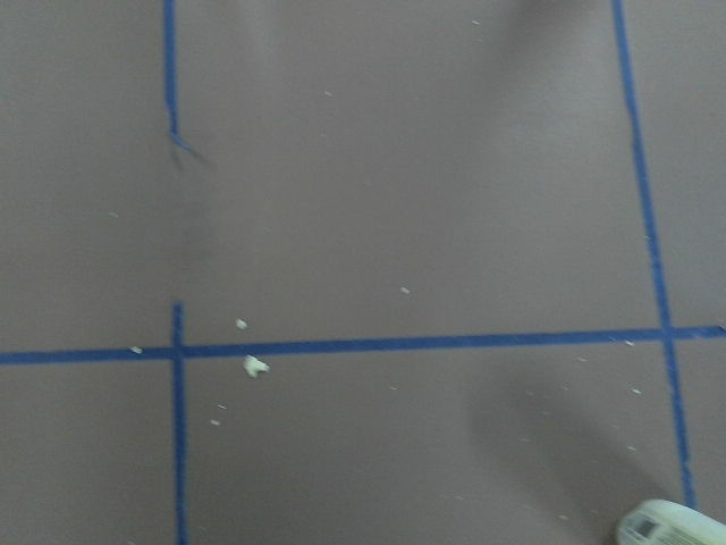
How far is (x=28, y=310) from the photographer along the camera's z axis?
41.8 cm

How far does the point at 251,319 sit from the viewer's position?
1.389 ft

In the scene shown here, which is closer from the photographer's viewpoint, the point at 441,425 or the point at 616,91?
the point at 441,425

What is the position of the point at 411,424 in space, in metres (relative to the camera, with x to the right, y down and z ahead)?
(0.038, 0.118, 0.417)

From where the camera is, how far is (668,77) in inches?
18.13

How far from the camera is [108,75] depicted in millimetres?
444

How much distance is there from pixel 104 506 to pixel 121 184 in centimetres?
25.4

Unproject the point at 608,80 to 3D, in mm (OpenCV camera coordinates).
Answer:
(214, -170, 459)

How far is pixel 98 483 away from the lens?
40.4 centimetres

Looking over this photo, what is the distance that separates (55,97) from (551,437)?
495 mm

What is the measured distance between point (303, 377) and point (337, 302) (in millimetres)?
65

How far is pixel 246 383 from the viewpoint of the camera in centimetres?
41.7

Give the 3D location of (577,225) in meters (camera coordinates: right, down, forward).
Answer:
(0.180, -0.041, 0.442)

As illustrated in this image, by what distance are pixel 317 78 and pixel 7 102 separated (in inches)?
10.24

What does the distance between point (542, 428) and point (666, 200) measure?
220mm

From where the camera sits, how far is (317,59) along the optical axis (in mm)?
452

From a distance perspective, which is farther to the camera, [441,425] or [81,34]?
[81,34]

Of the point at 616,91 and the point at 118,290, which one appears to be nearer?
the point at 118,290

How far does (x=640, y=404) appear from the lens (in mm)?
425

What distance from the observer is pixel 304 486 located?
40.9 cm

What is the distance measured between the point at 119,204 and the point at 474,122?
304 millimetres
